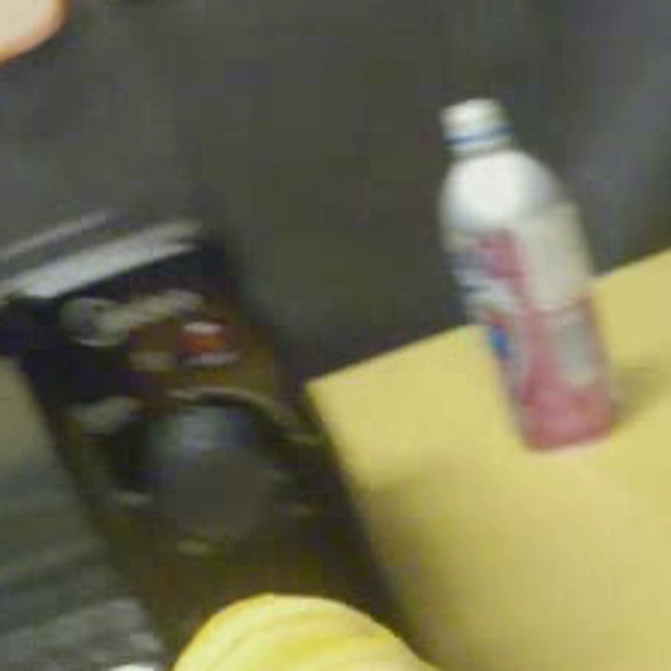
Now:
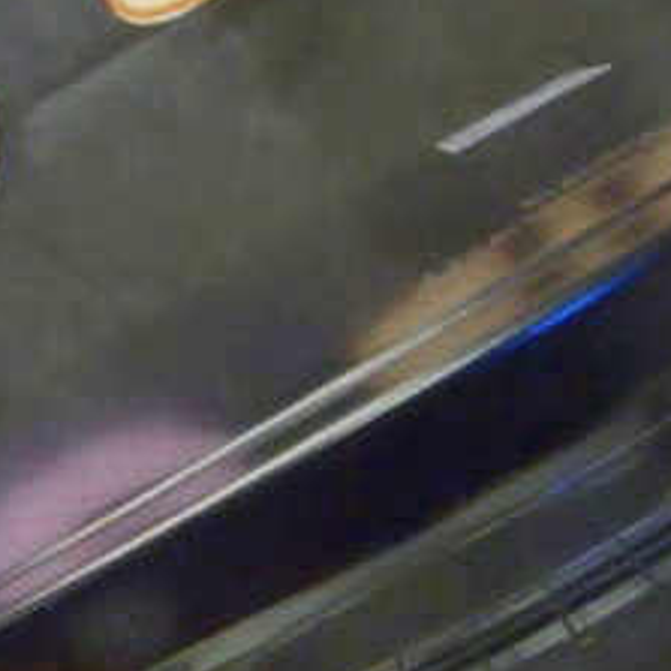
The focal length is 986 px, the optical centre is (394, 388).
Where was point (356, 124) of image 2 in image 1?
[77, 180]
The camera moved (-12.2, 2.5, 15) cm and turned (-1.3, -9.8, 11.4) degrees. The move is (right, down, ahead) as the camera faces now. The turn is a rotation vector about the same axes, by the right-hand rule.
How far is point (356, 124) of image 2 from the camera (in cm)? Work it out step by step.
Match in image 1: (77, 180)
Lens distortion: too large to triangulate
Depth ≈ 55.7 cm
